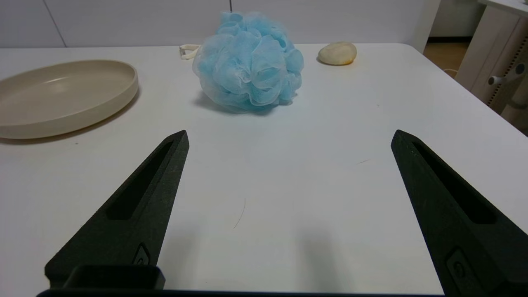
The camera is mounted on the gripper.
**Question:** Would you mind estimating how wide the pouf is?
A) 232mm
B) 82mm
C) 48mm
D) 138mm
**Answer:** D

